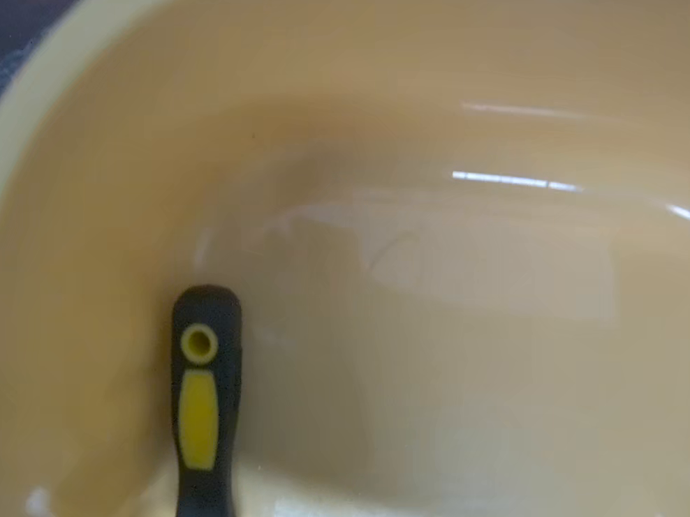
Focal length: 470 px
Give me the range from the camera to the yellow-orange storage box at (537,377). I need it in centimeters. 11.7 cm.
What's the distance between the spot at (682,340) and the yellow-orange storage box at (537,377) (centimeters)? 3.1 cm.
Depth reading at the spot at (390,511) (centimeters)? 11.7 cm.
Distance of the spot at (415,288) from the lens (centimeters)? 11.5 cm.
